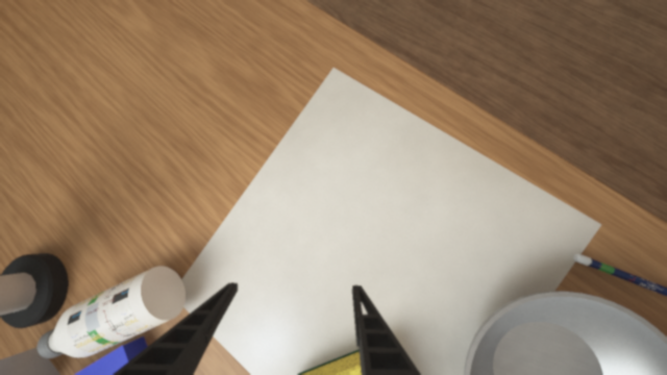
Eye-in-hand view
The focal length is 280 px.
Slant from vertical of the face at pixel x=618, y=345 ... 47°
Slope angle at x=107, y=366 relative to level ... 0°
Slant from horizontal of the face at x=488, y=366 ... 36°
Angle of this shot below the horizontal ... 77°
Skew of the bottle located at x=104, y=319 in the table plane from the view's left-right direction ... 24°
